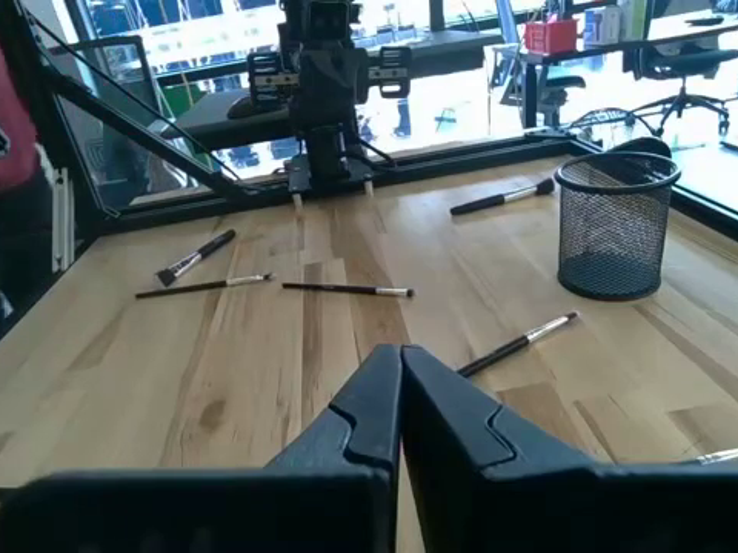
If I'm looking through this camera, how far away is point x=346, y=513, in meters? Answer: 0.035 meters.
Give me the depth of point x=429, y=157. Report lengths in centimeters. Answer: 78.7 centimeters.
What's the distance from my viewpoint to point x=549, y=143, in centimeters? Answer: 76.0 centimeters.
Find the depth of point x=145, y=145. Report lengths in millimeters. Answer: 678 millimeters.
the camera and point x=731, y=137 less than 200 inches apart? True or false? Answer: True.
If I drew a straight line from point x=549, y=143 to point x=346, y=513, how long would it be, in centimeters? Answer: 80.4 centimeters.
